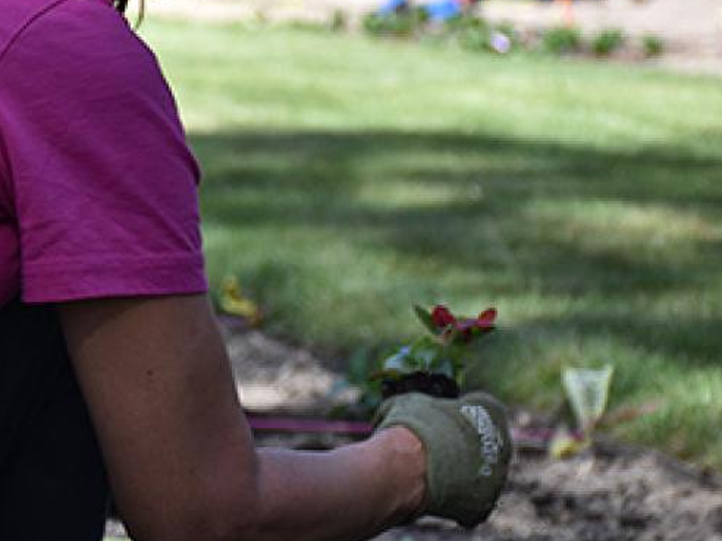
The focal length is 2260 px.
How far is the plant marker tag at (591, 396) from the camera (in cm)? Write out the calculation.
Edge pixels: (587, 367), (587, 434)
Actual size ≈ 11.3 cm
Apparent size = 434 - 367 = 67 px
Distance from the camera = focal length × actual size / apparent size = 2260 × 11.3 / 67 = 381.2 cm
